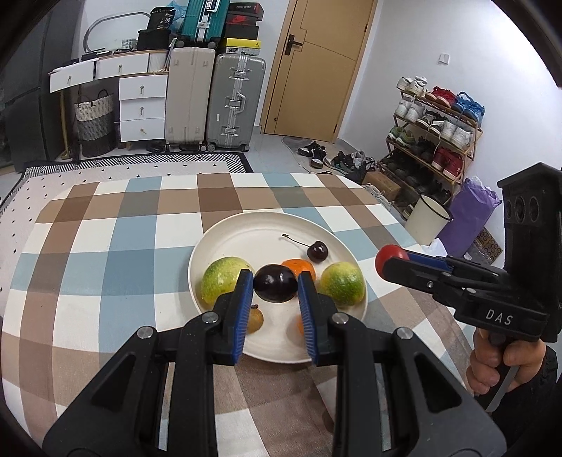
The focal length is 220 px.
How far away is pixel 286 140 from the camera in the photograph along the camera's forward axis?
2.37m

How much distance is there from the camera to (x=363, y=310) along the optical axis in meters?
0.23

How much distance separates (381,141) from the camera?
205.4 centimetres

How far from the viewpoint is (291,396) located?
16.8 centimetres

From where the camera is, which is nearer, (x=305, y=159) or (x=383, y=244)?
(x=383, y=244)

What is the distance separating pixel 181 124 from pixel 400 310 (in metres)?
1.79

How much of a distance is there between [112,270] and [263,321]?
0.21 m

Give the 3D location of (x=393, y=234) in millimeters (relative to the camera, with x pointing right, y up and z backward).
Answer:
(267, -30, -435)

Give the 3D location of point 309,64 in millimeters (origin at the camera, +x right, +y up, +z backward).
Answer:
(378, 1720, -1910)

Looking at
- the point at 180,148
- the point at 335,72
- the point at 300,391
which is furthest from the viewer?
the point at 335,72

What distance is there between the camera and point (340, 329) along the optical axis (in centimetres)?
7.0

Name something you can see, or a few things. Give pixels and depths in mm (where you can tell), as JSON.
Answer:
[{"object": "dark plum", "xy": [275, 283], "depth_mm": 119}, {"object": "small brown fruit", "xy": [254, 318]}, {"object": "shoe rack", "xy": [435, 126], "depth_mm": 1182}, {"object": "green citrus", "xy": [342, 283], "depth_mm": 237}, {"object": "cream plate", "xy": [245, 232], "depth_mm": 322}, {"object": "yellow-green fruit", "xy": [219, 278], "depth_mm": 204}]

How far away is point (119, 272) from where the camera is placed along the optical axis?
22.5 centimetres

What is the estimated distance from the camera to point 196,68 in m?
1.22

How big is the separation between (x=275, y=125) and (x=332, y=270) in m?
2.40

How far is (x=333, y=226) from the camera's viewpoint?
0.41 meters

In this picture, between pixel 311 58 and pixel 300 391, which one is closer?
pixel 300 391

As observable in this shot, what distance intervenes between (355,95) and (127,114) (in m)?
2.54
